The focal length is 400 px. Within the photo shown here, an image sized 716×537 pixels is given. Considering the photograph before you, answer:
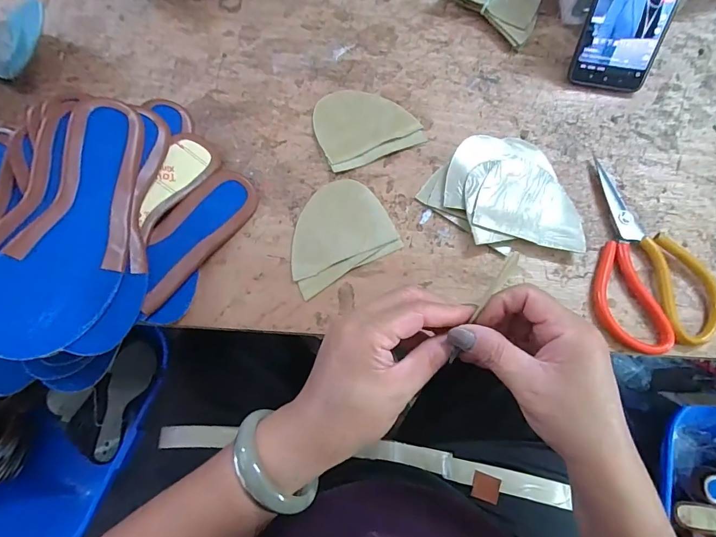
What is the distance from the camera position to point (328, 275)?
374 millimetres

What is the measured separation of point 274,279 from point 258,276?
1.5cm

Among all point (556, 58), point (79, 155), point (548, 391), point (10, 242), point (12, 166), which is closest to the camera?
point (548, 391)

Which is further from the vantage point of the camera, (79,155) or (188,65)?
(188,65)

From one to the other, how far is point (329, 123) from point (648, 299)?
1.149 feet

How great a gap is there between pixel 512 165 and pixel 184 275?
0.326m

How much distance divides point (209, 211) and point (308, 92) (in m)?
0.177

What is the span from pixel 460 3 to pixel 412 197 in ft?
0.872

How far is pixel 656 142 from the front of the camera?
0.400 metres

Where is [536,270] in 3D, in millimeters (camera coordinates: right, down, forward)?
(167, 2, 365)

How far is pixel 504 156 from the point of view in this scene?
0.391 meters

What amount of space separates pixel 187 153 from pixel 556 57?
0.415 metres

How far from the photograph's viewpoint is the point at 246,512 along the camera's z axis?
257mm

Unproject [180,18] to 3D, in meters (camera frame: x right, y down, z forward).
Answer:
(-0.210, -0.299, 0.497)

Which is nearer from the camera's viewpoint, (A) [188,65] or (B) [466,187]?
(B) [466,187]

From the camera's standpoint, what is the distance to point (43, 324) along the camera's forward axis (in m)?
0.301

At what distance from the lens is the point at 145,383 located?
2.908 feet

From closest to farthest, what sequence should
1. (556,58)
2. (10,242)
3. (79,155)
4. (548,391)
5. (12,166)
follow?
(548,391) → (10,242) → (79,155) → (12,166) → (556,58)

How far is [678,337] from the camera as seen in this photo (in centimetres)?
32.4

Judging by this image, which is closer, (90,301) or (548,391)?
(548,391)

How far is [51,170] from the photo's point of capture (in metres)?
0.339

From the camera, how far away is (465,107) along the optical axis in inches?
17.01

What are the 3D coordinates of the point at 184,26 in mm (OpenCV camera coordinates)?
(-202, -286, 490)
